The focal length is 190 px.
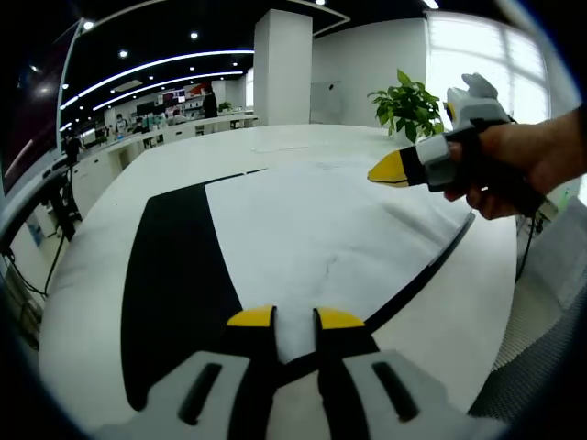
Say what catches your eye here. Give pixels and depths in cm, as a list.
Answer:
- potted plant [408,109]: 64.7 cm

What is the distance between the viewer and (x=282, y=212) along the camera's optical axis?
22.3 cm

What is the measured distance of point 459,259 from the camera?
0.16 meters

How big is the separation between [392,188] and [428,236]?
0.400 feet

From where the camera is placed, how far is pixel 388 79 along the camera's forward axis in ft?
6.54

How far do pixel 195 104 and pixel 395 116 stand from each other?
4.64 metres

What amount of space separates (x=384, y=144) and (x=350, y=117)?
263.9cm

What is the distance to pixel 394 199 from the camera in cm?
24.4

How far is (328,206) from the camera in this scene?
23.0 cm

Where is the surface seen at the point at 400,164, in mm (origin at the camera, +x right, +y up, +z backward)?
(105, 56, -168)

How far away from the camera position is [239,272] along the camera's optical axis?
0.15 meters

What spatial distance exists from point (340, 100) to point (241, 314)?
3508mm

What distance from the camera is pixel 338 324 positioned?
0.290ft

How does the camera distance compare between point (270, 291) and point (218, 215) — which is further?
point (218, 215)

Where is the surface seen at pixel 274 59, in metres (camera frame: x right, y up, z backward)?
(-0.300, 2.289, -2.031)

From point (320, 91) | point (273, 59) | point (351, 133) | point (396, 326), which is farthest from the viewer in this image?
point (320, 91)

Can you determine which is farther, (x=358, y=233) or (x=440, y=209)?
(x=440, y=209)

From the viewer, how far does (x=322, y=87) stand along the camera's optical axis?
9.662 ft
